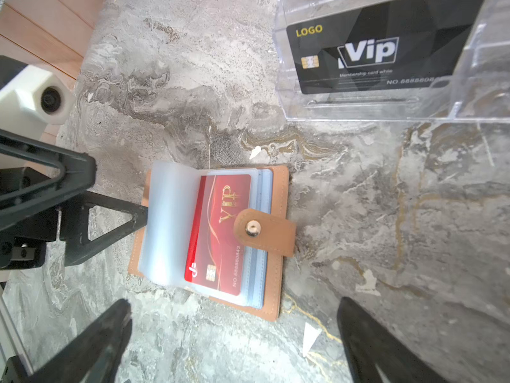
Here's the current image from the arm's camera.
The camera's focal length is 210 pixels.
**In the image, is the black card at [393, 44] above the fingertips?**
Yes.

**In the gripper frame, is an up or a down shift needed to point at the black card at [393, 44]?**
up

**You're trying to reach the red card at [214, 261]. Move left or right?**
left

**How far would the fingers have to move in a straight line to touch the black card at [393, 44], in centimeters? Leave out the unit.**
15.5

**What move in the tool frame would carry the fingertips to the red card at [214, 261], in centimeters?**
left 1.8; down 3.6; forward 6.6

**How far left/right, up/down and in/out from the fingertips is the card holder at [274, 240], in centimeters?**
right 2.4; up 0.0; forward 4.5

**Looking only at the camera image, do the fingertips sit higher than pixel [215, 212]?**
No.

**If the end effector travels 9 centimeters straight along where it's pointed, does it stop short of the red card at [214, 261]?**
No.

